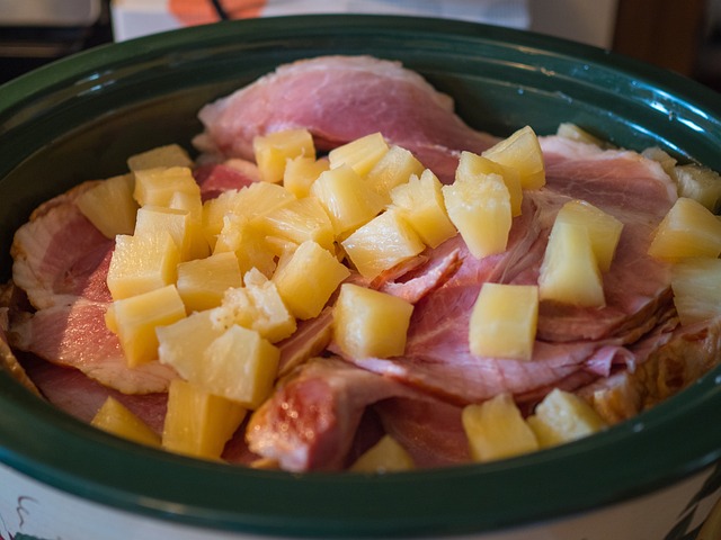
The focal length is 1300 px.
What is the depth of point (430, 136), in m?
0.508
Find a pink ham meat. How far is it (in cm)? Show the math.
Position in the image: (343, 110)
Opposite edges: (205, 106), (496, 140)
Apparent span = √((496 − 205)² + (140 − 106)²) = 293 px
Actual span ≈ 11.6 cm
Distance = focal length × actual span ÷ apparent span = 1300 × 11.6 ÷ 293 = 51.5 cm
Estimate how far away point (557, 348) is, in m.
0.401
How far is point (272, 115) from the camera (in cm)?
51.7
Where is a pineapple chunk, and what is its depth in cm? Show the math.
Position in the image: (480, 212)
Opposite edges: (462, 170), (495, 253)
Apparent span = √((495 − 462)² + (253 − 170)²) = 89 px
Actual span ≈ 2.8 cm
Distance = focal length × actual span ÷ apparent span = 1300 × 2.8 ÷ 89 = 40.9 cm
